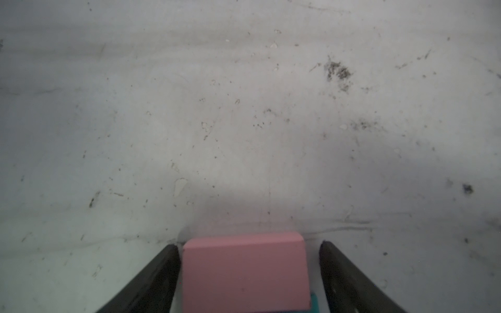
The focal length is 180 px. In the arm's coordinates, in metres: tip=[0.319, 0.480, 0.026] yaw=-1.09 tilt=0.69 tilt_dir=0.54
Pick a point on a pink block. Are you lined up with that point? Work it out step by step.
Pink block: pixel (246, 274)
Spot straight below the gripper: (245, 251)
Offset right in the image ≈ 0.001 m
Offset up in the image ≈ -0.007 m
Image right, in the arm's axes = (cos(yaw), sin(yaw)) = (cos(-1.09), sin(-1.09)) = (0.462, -0.887)
Image up, in the arm's axes = (-sin(yaw), cos(yaw)) = (0.887, 0.462)
Move = offset right * image right + offset up * image up = 0.001 * (0.462, -0.887) + (-0.007) * (0.887, 0.462) = (-0.006, -0.004) m
Target = tip + move = (0.319, 0.480) + (-0.006, -0.004) = (0.313, 0.476) m
Length of the move = sqrt((-0.006)^2 + (-0.004)^2) = 0.007 m
Lined up (within 0.02 m)? 0.007 < 0.02, so yes
